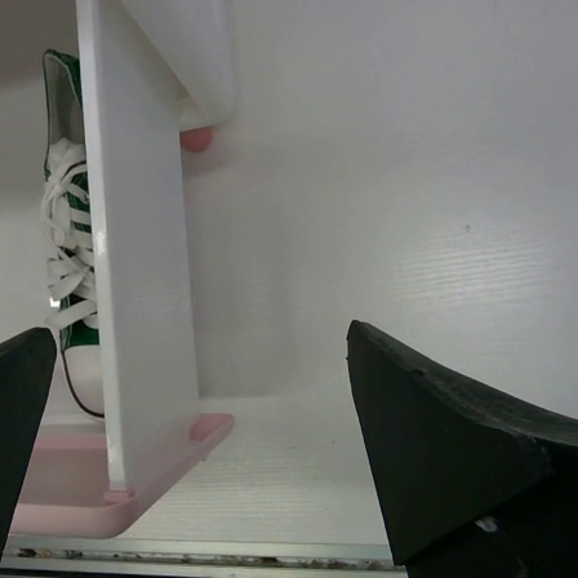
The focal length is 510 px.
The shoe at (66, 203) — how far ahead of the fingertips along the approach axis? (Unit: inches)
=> about 6.4 inches
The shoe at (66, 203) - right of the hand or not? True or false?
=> false
